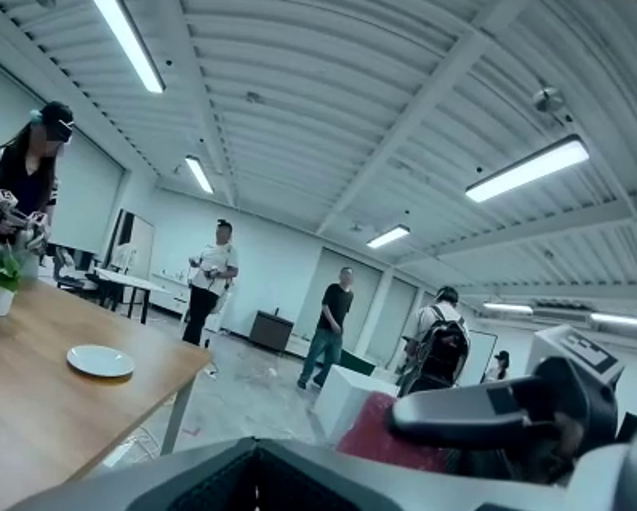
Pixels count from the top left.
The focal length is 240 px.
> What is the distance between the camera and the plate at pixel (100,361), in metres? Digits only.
0.35
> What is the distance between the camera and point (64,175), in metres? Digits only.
2.40
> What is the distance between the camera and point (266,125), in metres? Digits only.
2.76
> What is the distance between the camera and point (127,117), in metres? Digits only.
2.76
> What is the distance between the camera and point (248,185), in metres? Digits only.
4.29
